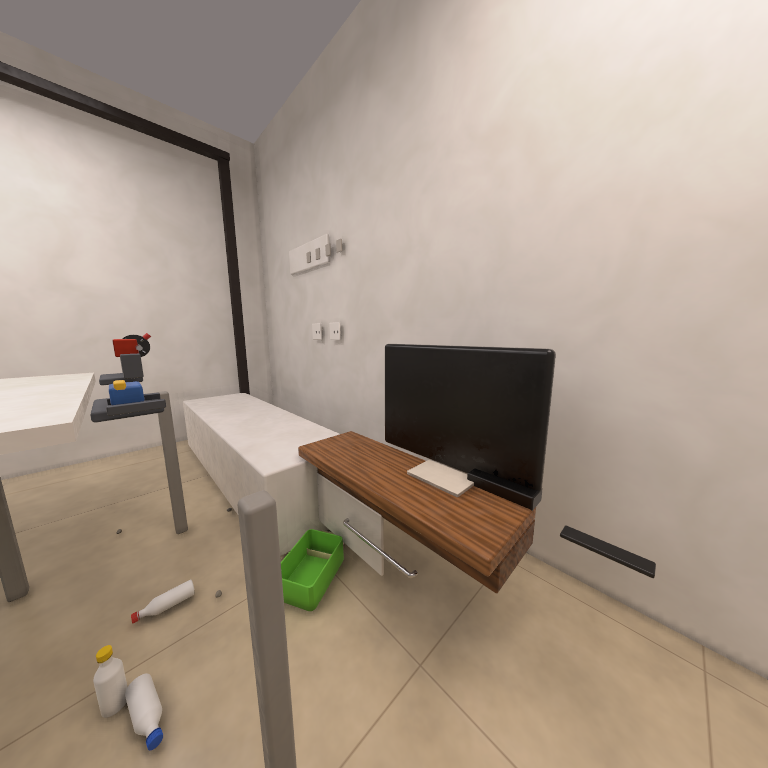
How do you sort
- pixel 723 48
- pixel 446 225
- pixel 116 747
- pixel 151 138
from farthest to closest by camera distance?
1. pixel 151 138
2. pixel 446 225
3. pixel 723 48
4. pixel 116 747

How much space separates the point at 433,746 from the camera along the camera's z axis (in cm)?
68.5

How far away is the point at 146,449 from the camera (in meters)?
2.465

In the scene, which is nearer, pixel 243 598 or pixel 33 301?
pixel 243 598

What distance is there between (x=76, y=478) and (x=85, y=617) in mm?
1475

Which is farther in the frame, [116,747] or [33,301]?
[33,301]

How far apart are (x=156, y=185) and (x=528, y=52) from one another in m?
2.764

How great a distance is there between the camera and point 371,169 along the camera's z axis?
1.683 m

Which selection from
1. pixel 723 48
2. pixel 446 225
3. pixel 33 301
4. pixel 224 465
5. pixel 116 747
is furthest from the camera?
pixel 33 301

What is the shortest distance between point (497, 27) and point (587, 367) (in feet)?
4.542

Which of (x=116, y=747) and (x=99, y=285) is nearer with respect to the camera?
(x=116, y=747)

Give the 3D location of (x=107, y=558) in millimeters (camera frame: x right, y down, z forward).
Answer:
(-1249, 788, 1265)

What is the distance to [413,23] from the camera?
136.6 centimetres

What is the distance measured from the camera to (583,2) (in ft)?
3.014

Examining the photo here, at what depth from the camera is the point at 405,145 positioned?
1.487 meters

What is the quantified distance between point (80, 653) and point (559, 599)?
1.638 meters

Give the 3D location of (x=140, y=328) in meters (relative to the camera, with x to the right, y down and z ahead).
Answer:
(-2.050, -0.467, 2.357)

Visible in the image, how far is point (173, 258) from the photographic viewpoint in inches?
96.44

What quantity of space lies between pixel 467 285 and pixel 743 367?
0.921m

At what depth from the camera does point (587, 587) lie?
3.649ft

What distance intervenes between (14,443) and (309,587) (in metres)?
0.898

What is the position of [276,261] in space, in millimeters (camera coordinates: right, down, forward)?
(-1048, -1194, 2729)

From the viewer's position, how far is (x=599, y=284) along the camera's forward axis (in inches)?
38.53
